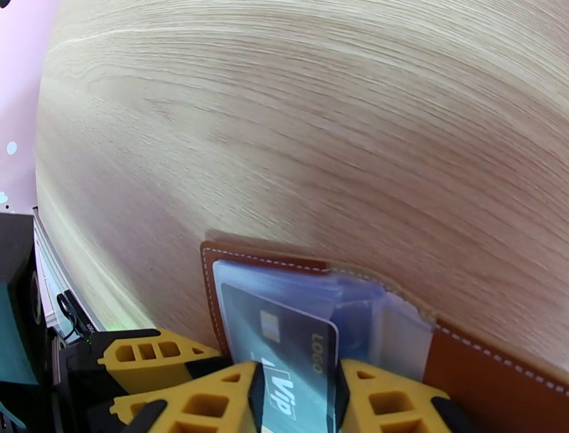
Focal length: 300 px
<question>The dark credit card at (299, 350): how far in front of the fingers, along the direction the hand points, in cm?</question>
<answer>Close to 0.7 centimeters.</answer>
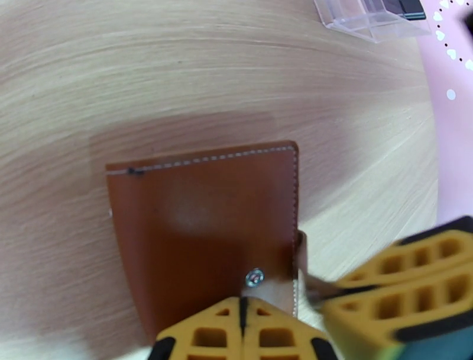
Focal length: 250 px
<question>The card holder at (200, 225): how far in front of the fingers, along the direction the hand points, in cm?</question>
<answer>Close to 0.8 centimeters.</answer>
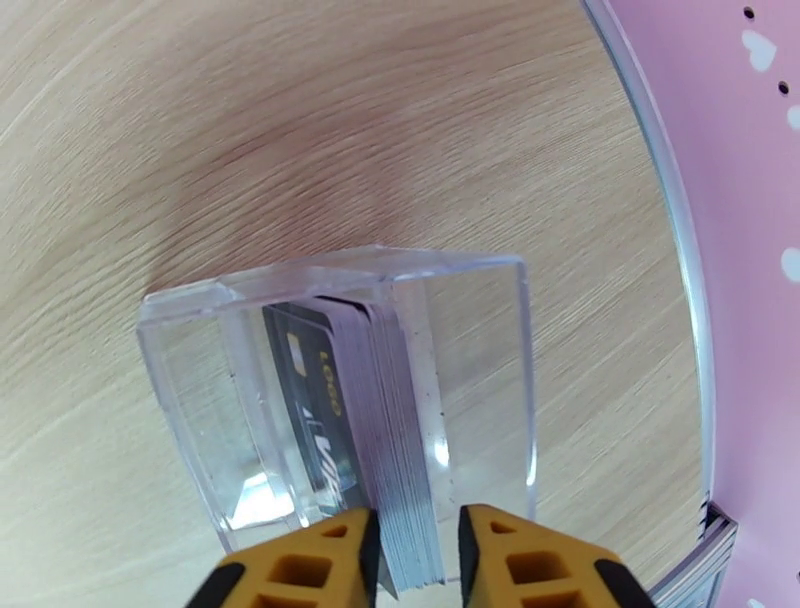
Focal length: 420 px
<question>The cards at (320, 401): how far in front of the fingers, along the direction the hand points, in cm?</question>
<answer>Close to 2.2 centimeters.</answer>
